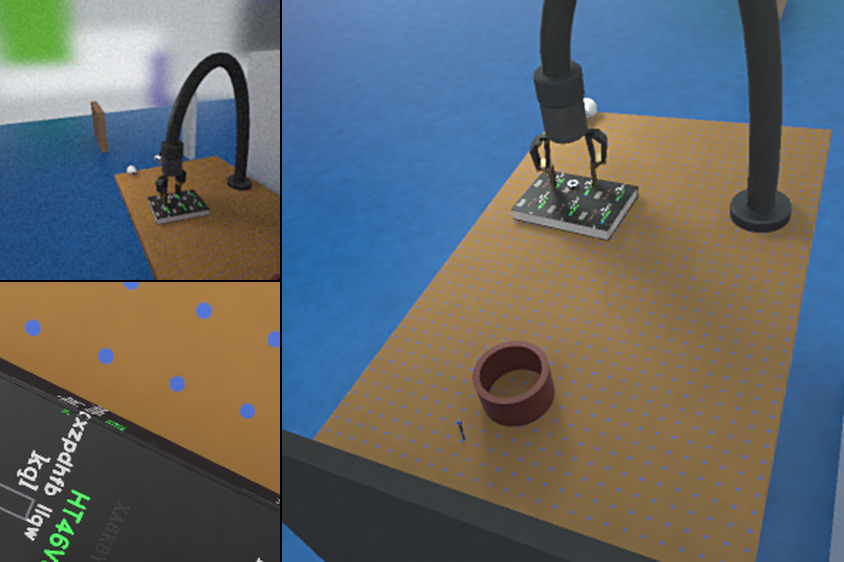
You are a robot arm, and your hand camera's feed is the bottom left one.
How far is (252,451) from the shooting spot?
0.135 m

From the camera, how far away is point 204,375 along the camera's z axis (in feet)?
0.444

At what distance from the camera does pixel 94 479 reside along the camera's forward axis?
0.394 feet

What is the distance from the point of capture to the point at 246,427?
0.135 metres

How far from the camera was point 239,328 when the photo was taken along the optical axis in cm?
13.3
